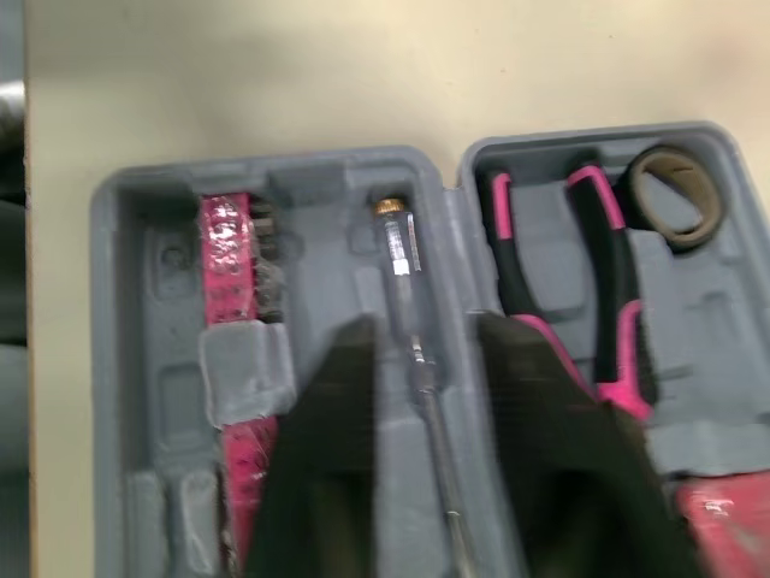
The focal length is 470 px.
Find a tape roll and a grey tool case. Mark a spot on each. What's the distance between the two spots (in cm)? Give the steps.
Tape roll: at (667, 163), depth ≈ 19.3 cm
Grey tool case: at (706, 295), depth ≈ 18.3 cm
Difference across the image ≈ 5.5 cm
Depth difference = 19.3 - 18.3 = 1.0 cm
Distance = √(difference across the image² + depth difference²) = √(5.5² + 1.0²) = 5.6 cm
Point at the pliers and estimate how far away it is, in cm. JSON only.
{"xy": [623, 379], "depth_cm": 16.1}
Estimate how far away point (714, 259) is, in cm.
18.8
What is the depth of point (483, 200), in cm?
18.1
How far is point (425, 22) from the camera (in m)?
0.21
